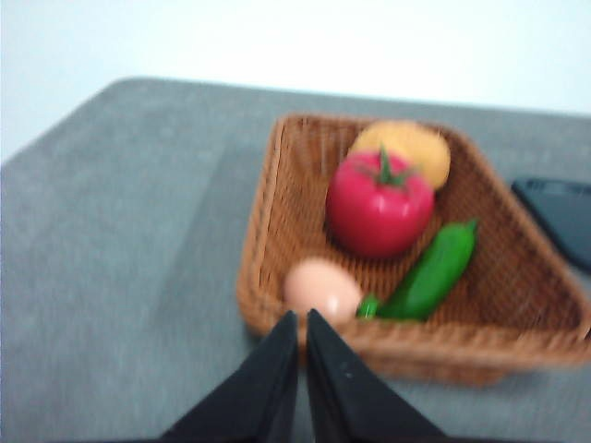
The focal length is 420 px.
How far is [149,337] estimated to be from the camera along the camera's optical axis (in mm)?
263

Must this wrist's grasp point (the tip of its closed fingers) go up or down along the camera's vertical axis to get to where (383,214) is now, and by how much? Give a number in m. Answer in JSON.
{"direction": "up", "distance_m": 0.035}

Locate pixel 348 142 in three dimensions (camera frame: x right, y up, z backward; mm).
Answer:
(48, 83, -439)

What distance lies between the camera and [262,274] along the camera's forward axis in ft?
0.79

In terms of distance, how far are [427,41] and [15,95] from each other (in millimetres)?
679

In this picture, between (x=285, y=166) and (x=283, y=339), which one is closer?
(x=283, y=339)

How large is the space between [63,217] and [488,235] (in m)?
0.35

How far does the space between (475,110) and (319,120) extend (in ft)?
1.31

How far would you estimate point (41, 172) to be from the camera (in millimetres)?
418

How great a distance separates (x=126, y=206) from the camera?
38.1 cm

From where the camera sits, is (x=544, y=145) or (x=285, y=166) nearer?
(x=285, y=166)

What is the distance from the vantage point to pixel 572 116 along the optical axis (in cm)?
73.1

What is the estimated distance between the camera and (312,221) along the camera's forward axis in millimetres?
372

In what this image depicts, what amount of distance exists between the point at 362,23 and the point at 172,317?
552mm

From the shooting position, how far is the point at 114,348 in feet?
0.83

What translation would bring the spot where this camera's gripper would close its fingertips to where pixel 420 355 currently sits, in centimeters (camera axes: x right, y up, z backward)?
(5.6, -3.5, -8.0)

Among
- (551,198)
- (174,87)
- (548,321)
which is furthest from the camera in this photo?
(174,87)

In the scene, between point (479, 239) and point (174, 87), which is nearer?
point (479, 239)

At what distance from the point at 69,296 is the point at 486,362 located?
25.9 cm

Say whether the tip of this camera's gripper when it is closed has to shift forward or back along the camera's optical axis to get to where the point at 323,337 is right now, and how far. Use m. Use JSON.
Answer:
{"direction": "back", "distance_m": 0.021}

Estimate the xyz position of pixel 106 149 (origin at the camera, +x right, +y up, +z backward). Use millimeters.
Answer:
(-218, 81, -470)

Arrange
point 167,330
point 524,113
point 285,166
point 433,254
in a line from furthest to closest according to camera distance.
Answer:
point 524,113 > point 285,166 > point 433,254 > point 167,330

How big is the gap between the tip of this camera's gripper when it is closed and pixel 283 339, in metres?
0.02

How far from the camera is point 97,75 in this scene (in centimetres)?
68.7

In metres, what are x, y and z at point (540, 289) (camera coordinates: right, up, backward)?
(0.144, -0.041, -0.255)

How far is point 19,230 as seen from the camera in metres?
0.34

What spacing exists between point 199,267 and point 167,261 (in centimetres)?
2.6
